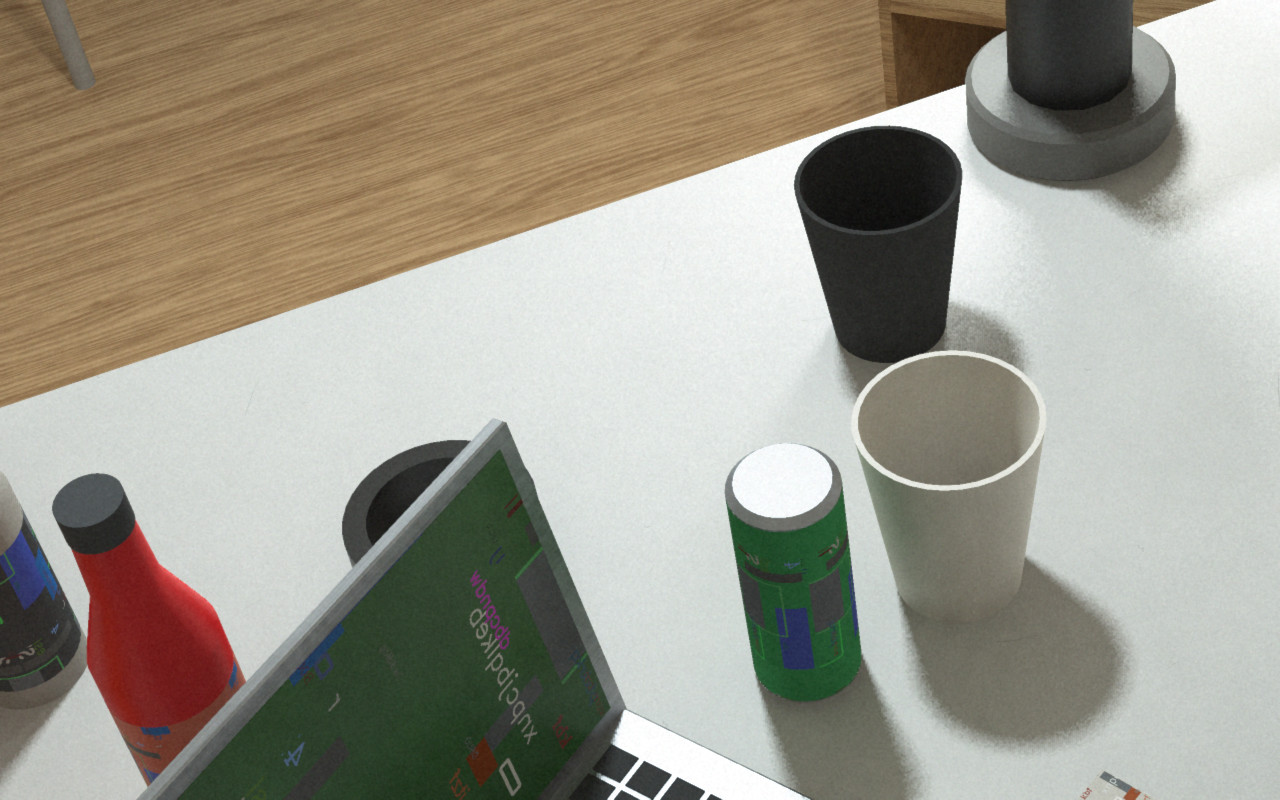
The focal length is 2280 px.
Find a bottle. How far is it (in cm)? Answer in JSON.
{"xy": [143, 628], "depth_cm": 97.1}
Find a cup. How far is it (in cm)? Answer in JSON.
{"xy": [884, 268], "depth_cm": 119.4}
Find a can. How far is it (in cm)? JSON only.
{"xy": [795, 570], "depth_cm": 102.9}
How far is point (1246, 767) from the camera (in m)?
1.043
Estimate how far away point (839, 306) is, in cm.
123.7
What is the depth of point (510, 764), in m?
1.040
